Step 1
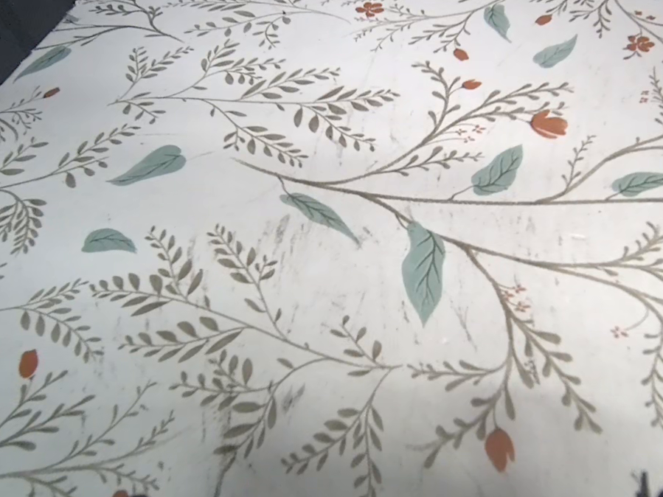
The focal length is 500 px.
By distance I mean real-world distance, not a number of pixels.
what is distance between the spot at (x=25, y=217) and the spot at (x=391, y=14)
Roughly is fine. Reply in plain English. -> Somewhere around 8 inches.
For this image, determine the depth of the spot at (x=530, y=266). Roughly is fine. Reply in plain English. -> That's 7 inches.
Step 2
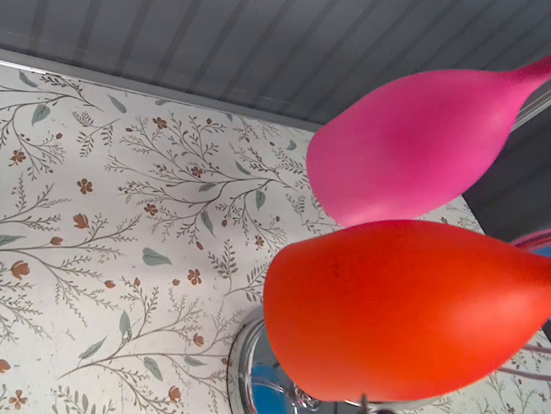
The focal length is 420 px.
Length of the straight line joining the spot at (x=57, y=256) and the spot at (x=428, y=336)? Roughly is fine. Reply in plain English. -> I'd say 12 inches.
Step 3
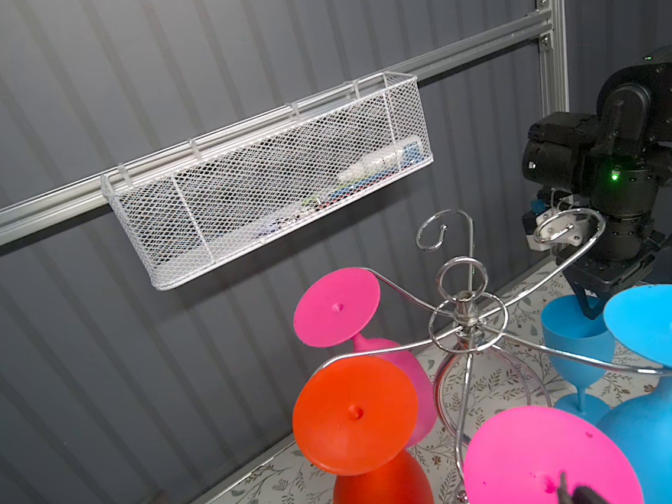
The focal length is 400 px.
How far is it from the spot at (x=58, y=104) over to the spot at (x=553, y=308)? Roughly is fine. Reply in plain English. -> Just about 25 inches.
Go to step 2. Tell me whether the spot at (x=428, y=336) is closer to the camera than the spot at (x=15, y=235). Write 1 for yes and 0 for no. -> 1
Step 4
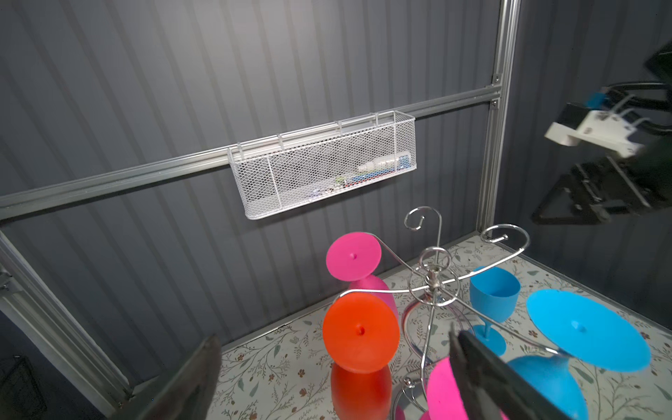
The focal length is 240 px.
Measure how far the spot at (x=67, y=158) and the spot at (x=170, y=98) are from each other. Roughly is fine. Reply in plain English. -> Around 8 inches.
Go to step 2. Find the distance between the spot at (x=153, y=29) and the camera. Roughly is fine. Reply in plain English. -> It's about 20 inches away.
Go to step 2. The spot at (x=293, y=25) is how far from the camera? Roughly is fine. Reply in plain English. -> The spot at (x=293, y=25) sits about 23 inches away.
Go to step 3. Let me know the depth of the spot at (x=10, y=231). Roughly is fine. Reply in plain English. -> Roughly 19 inches from the viewpoint.
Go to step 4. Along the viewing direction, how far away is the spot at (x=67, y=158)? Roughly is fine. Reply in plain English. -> Its depth is about 16 inches.
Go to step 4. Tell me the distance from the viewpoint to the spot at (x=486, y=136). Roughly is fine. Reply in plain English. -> It's 30 inches away.
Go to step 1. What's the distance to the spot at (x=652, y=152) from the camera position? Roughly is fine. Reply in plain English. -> Roughly 7 inches.
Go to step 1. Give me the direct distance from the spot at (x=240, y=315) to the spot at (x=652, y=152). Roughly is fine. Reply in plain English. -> roughly 7 inches
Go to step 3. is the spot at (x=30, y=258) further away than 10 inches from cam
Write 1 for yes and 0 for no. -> 1
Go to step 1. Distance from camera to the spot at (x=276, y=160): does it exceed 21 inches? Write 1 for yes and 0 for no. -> 0
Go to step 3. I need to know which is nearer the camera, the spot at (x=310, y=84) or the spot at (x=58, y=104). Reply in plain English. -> The spot at (x=58, y=104), it seems.
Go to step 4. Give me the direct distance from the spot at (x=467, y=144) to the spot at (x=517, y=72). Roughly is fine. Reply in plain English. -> Just about 8 inches.
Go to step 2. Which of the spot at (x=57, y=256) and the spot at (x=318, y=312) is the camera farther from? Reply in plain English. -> The spot at (x=57, y=256) is further away.
